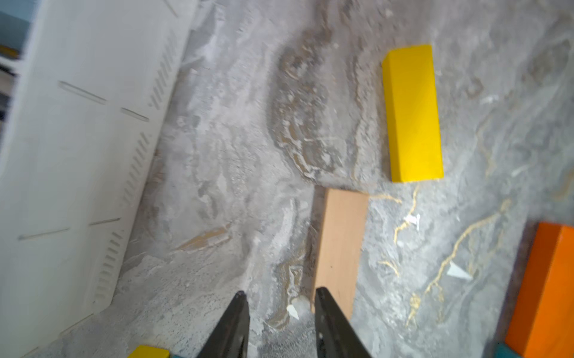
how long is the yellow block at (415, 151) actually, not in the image about 90 mm
